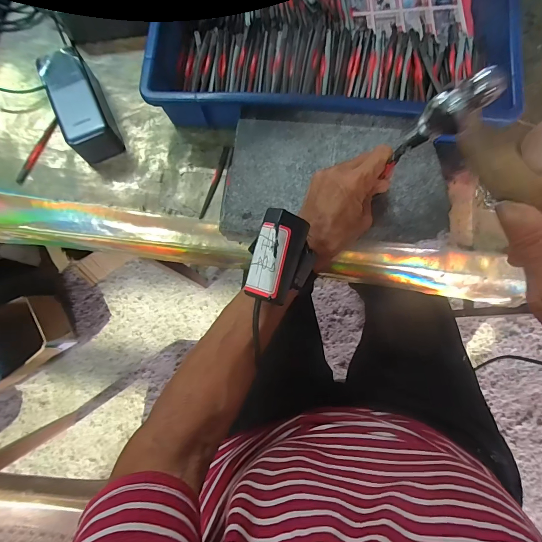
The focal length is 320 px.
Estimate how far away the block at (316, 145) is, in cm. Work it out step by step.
Edges: (225, 177), (444, 178)
True size ≈ 25.4 cm
Size in pixels = √((444 − 225)² + (178 − 177)²) = 219 px
Depth = focal length × true size / size in pixels = 320 × 25.4 / 219 = 37.1 cm
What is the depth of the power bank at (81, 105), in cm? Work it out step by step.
Edges: (56, 51), (103, 162)
True size ≈ 15.2 cm
Size in pixels = √((103 − 56)² + (162 − 51)²) = 121 px
Depth = focal length × true size / size in pixels = 320 × 15.2 / 121 = 40.2 cm
